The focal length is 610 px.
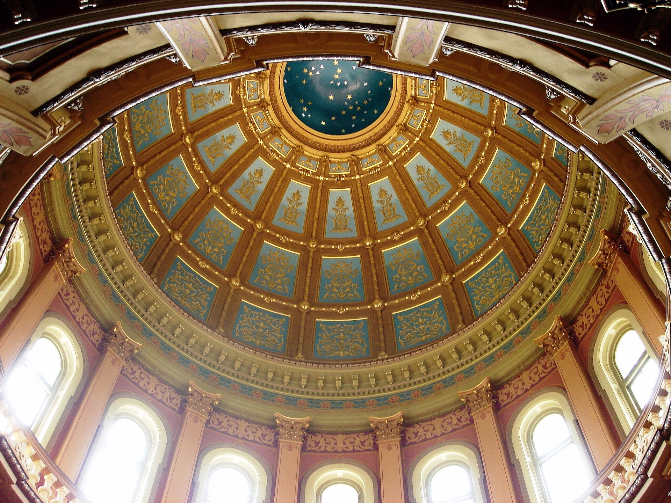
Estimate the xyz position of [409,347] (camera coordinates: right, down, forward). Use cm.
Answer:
(259, 336, 2116)

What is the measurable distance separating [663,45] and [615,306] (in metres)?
9.95

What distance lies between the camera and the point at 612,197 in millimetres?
16094

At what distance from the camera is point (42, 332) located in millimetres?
14367

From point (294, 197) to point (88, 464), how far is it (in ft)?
45.3

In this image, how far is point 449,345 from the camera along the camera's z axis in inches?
782

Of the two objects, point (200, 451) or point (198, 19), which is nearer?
point (198, 19)

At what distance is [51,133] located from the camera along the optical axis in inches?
350

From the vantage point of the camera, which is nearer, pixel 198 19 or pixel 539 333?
pixel 198 19

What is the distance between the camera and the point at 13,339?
41.9 ft

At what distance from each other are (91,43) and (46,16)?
68.0 inches

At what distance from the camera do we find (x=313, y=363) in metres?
20.9

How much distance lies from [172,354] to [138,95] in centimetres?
1038

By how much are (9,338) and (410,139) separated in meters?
16.7

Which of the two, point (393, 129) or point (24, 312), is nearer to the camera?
point (24, 312)

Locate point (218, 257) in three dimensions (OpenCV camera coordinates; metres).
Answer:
(-4.42, 0.24, 22.83)

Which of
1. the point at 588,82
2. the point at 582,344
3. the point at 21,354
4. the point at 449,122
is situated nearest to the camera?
the point at 588,82

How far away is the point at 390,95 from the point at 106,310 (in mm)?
13968

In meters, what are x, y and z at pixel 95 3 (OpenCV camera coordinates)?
(-2.65, -2.74, 6.69)

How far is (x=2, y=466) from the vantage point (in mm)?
10273

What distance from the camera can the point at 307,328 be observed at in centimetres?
2242

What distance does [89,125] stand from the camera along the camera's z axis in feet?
31.6

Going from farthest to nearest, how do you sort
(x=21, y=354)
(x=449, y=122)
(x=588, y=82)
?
(x=449, y=122), (x=21, y=354), (x=588, y=82)
